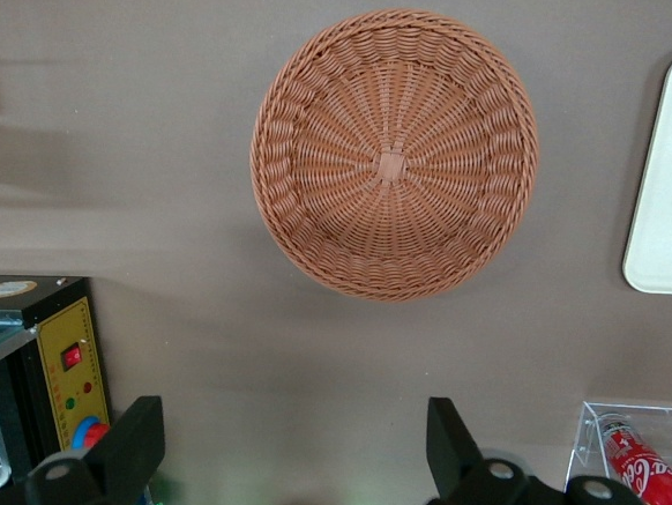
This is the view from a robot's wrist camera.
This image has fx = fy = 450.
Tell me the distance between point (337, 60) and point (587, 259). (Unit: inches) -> 14.3
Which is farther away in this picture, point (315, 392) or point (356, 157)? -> point (315, 392)
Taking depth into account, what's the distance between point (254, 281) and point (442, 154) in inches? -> 10.8
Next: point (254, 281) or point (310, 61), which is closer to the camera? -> point (310, 61)
